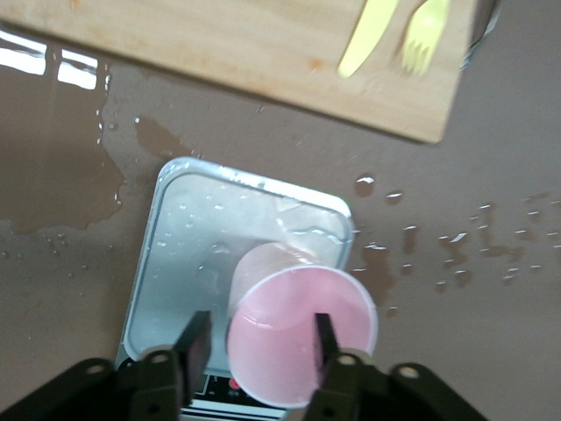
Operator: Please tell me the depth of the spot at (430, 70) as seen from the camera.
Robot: 26.3 centimeters
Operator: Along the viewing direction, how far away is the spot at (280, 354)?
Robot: 19.7 centimeters
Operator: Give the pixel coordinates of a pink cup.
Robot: (302, 329)
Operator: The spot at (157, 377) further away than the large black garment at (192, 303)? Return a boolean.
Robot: no large black garment in this image
